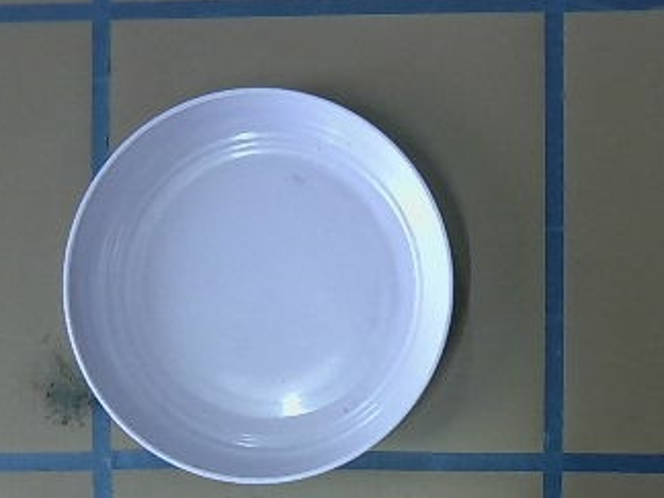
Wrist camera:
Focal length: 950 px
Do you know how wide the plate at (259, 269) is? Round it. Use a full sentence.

The plate at (259, 269) is roughly 19 cm across.

